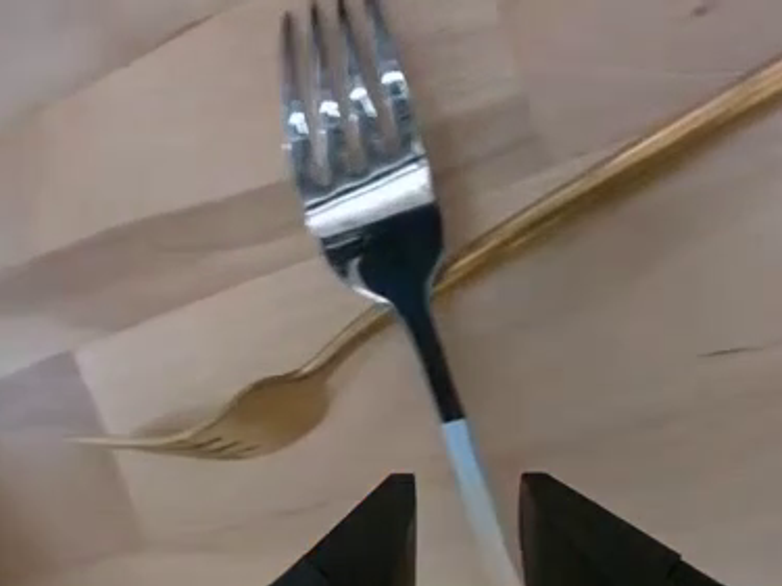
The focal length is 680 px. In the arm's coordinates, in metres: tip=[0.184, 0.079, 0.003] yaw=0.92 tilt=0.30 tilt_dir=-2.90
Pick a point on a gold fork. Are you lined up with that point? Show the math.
Gold fork: at (274, 409)
Spot straight below the gripper: (479, 467)
Offset right in the image: about -0.042 m
Offset up in the image: about 0.009 m
Image right, in the arm's axes = (cos(yaw), sin(yaw)) = (cos(0.92), sin(0.92)) = (0.606, 0.796)
Image up, in the arm's axes = (-sin(yaw), cos(yaw)) = (-0.796, 0.606)
Move = offset right * image right + offset up * image up = -0.042 * (0.606, 0.796) + 0.009 * (-0.796, 0.606) = (-0.033, -0.028) m
Target = tip + move = (0.184, 0.079) + (-0.033, -0.028) = (0.151, 0.051) m
Length of the move = sqrt((-0.033)^2 + (-0.028)^2) = 0.043 m
Lined up (within 0.02 m)? 0.043 >= 0.02, so no
